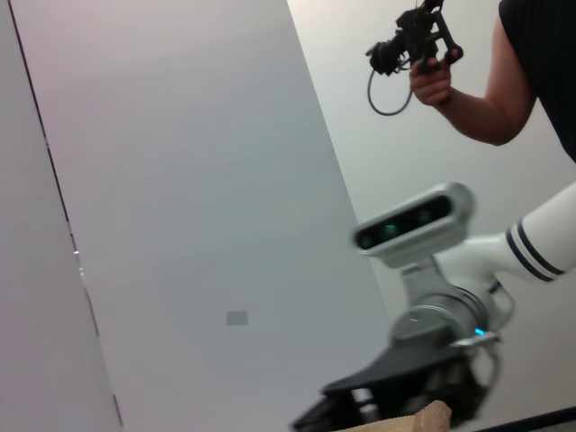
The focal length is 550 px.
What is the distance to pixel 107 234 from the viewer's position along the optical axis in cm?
78.9

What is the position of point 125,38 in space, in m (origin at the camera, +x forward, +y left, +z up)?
(0.840, 0.237, 0.274)

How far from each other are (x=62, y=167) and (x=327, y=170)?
0.387 m

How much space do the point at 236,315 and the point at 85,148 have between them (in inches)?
13.08

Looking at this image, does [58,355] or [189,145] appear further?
[189,145]

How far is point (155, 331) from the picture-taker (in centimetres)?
76.3

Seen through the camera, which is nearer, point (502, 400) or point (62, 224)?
point (62, 224)

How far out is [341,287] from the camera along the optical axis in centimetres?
76.2

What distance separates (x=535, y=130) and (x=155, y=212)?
1.715 metres

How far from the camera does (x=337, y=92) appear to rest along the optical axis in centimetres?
213.4

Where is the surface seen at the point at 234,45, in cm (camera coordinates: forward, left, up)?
(83.1, 7.2, 26.2)

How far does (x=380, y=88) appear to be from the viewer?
2.149 meters

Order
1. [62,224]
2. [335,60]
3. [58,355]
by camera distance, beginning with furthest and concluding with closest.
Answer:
[335,60] > [62,224] > [58,355]

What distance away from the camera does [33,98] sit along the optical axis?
83.2 centimetres

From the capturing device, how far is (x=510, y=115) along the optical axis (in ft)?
3.463

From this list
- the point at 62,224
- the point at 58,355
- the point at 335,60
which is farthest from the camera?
the point at 335,60

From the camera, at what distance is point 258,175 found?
0.795 meters

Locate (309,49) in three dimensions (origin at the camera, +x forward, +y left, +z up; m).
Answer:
(2.156, -0.107, 0.665)

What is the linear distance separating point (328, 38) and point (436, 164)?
644mm

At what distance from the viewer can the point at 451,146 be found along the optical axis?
2076 millimetres

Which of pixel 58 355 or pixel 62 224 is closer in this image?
pixel 58 355

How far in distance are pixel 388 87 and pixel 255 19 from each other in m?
1.407

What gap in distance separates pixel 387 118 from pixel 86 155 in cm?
149.6
